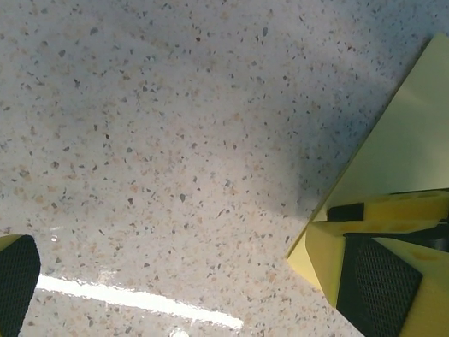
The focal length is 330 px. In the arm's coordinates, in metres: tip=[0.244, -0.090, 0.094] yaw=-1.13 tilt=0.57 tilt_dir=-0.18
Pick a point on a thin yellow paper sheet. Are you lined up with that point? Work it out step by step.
Thin yellow paper sheet: pixel (413, 150)
Going straight down, the gripper lands at: (140, 193)
Error right in the picture ≈ 0.192 m
Error up in the picture ≈ 0.018 m
Picture right, in the arm's axes = (cos(yaw), sin(yaw)) = (cos(-1.13), sin(-1.13)) = (0.427, -0.904)
Picture up, in the arm's axes = (-sin(yaw), cos(yaw)) = (0.904, 0.427)
Move = error right * picture right + error up * picture up = 0.192 * (0.427, -0.904) + 0.018 * (0.904, 0.427) = (0.098, -0.166) m
Goal = tip + move = (0.244, -0.090) + (0.098, -0.166) = (0.342, -0.256) m
Length of the move = sqrt(0.098^2 + (-0.166)^2) = 0.193 m
Lined up (within 0.02 m)? 0.193 >= 0.02, so no
